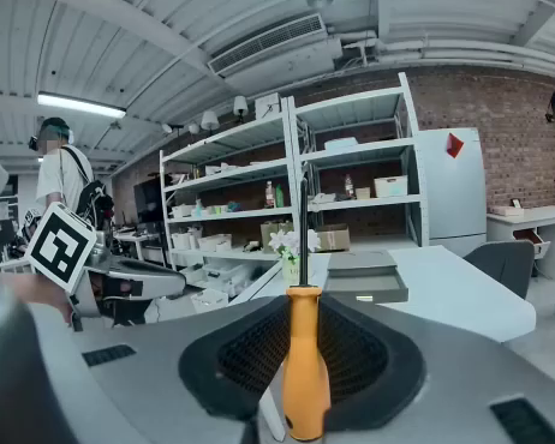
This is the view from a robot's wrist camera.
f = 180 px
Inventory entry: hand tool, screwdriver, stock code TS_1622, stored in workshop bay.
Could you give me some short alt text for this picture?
A gripper holds a screwdriver upright in a workshop with white shelves and a brick wall.
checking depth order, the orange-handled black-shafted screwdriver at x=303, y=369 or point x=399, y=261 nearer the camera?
The orange-handled black-shafted screwdriver at x=303, y=369
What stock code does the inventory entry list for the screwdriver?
The stock code listed is TS_1622.
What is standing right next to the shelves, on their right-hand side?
A pale refrigerator-like cabinet stands to the right of the shelves.
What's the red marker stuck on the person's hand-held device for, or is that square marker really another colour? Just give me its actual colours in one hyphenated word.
Black-and-white
